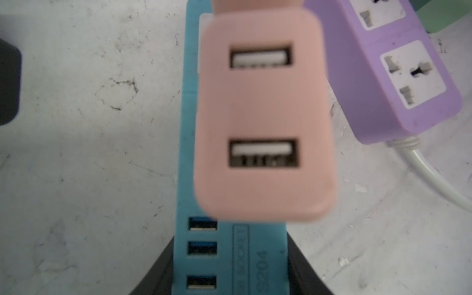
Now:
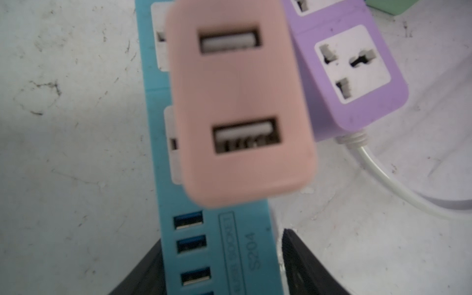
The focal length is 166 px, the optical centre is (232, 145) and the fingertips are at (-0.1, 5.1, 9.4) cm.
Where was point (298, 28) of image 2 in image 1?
[365, 41]
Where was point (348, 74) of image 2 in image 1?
[410, 83]
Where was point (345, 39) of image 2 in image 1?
[405, 52]
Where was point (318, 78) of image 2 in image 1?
[385, 85]
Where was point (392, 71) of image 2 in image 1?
[447, 82]
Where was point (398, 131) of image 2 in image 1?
[439, 137]
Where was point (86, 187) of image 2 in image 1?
[161, 179]
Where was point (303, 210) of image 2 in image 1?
[358, 207]
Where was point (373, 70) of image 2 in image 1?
[431, 80]
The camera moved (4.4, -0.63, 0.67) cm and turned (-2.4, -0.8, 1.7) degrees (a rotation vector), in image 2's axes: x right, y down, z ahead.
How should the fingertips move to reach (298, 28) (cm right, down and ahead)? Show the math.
Same point in image 1: (365, 41)
Lens distortion: small
Corrected for the turn = (365, 41) rotated by (2.4, 0.8, -1.7) degrees = (369, 26)
Parallax in x = 369 − 298 = 71 px
Pixels from centre = 369 − 232 = 137 px
Depth = (focal length × move right − pixels from centre × move ahead) ÷ parallax = (166 × 4.4 − 137 × 0.67) ÷ 71 = (730.4 − 91.79) ÷ 71 = 638.61 ÷ 71 = 9.0 cm
Right of the camera ≈ 3.6 cm
Down from the camera ≈ -5.9 cm
Offset = (right, down, depth) − fingertips = (3.6, -5.9, 9.0) − (-0.1, 5.1, 9.4) = (3.7, -11.0, -0.4) cm
Is that point where the fingertips would close? no
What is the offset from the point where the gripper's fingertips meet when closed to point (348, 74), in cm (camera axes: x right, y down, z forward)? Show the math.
Same point in image 1: (410, 83)
Lens distortion: small
Corrected for the turn = (410, 83) rotated by (2.4, 0.8, -1.7) degrees = (416, 68)
Parallax in x = 416 − 348 = 68 px
Pixels from centre = 416 − 232 = 184 px
Depth = (focal length × move right − pixels from centre × move ahead) ÷ parallax = (166 × 4.4 − 184 × 0.67) ÷ 68 = (730.4 − 123.28) ÷ 68 = 607.12 ÷ 68 = 8.9 cm
Right of the camera ≈ 6.3 cm
Down from the camera ≈ -3.6 cm
Offset = (right, down, depth) − fingertips = (6.3, -3.6, 8.9) − (-0.1, 5.1, 9.4) = (6.4, -8.7, -0.5) cm
Is that point where the fingertips would close? no
